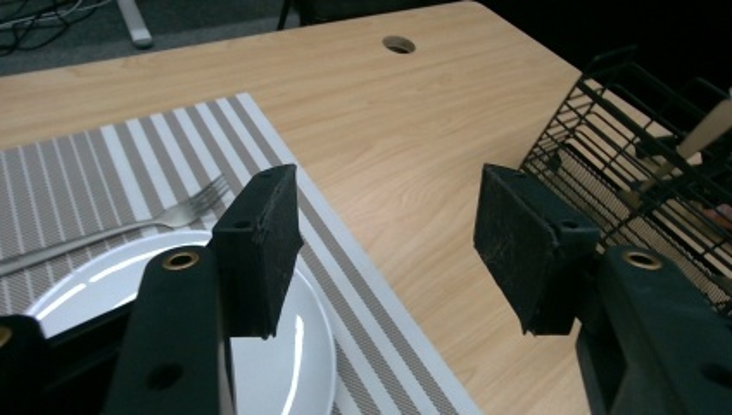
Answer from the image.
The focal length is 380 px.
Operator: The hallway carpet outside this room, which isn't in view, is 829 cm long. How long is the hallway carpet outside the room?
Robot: 829 cm
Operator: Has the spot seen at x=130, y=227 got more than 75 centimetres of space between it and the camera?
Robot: No
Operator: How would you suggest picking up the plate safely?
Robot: Grip it gently by the rim and keep it level so that it doesn't slip or chip.
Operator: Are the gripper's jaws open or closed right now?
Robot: They are open.
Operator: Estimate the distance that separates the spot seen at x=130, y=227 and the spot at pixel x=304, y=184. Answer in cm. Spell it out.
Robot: Fifteen centimetres
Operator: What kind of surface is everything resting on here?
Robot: A light wood-grain tabletop, partly covered by a striped placemat.
